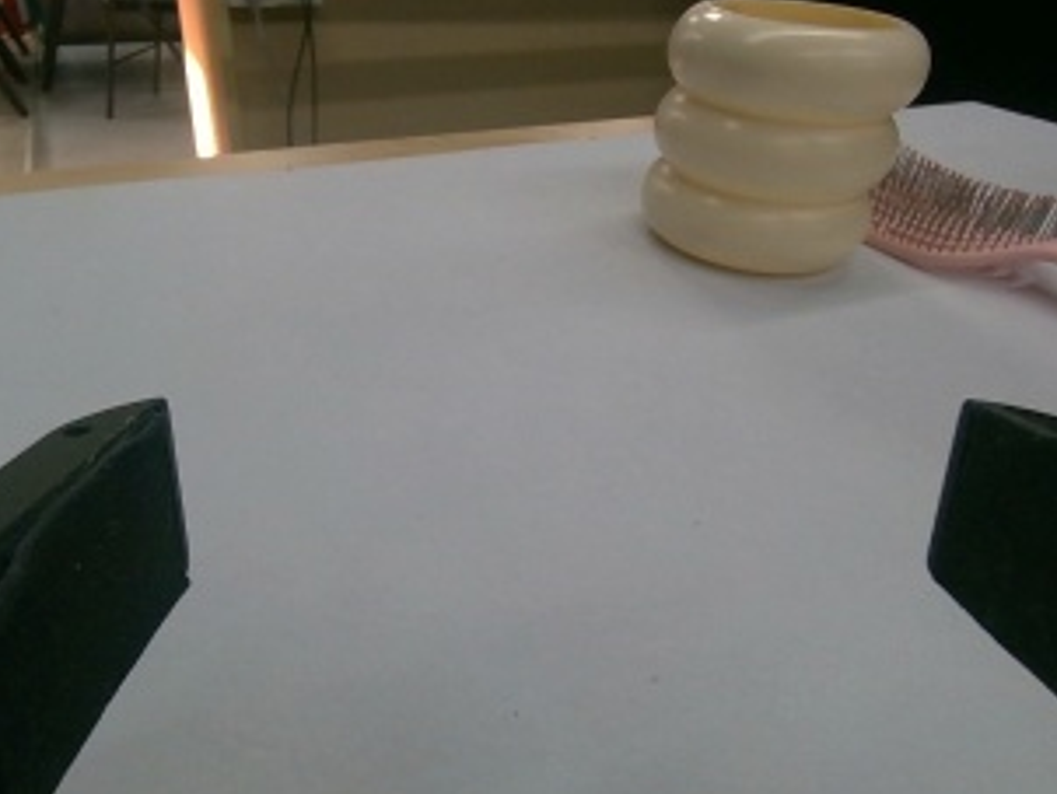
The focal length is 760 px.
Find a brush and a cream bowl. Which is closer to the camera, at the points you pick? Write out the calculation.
Brush: pixel (957, 225), depth ≈ 37.4 cm
Cream bowl: pixel (778, 57), depth ≈ 28.5 cm
Compare the depths: 28.5 < 37.4
Answer: cream bowl
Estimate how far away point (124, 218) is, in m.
0.367
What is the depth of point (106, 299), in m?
0.305
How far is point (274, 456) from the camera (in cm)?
23.0
